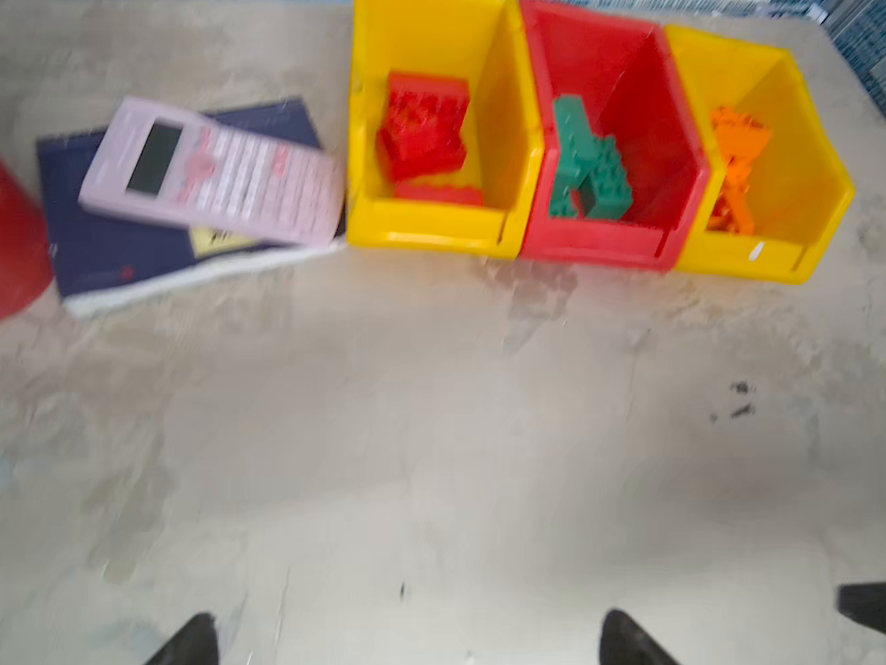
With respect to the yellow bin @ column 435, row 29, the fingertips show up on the left side of the frame.
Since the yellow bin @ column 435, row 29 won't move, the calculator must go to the right in the image to meet it.
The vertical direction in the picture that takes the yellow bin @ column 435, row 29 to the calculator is down.
